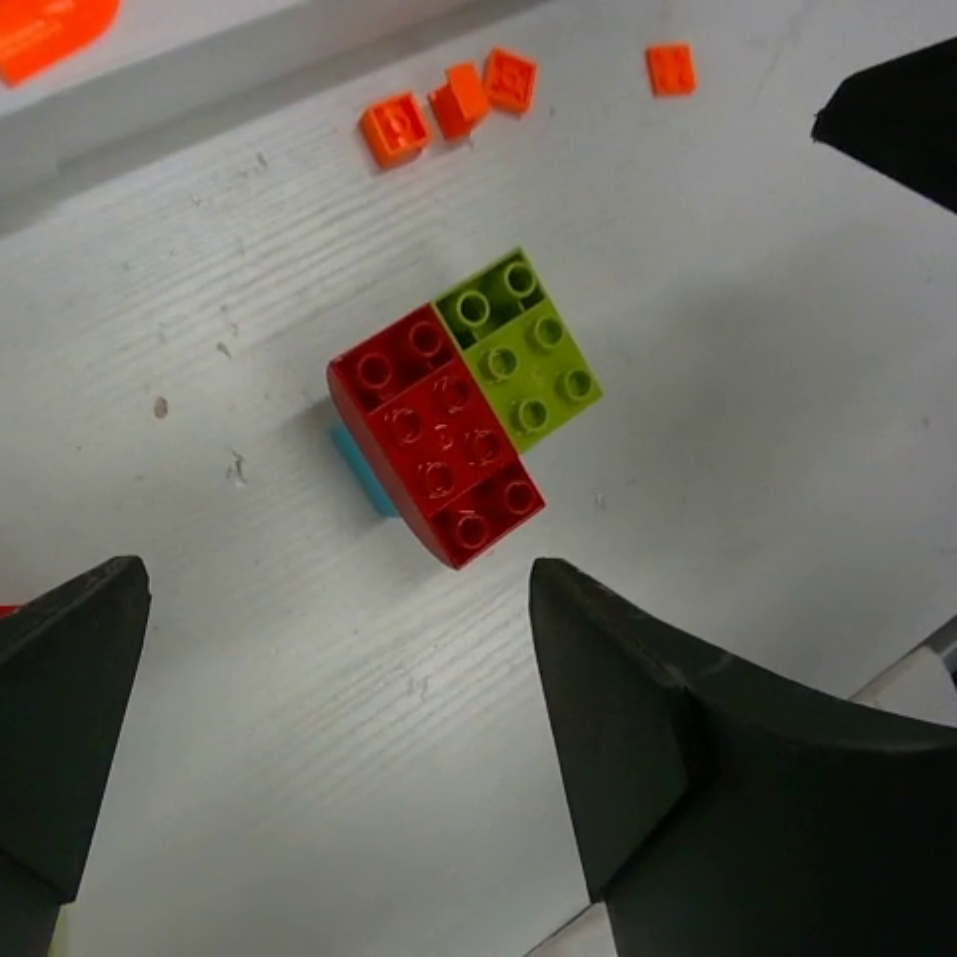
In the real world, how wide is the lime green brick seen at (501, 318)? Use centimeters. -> approximately 2.9 cm
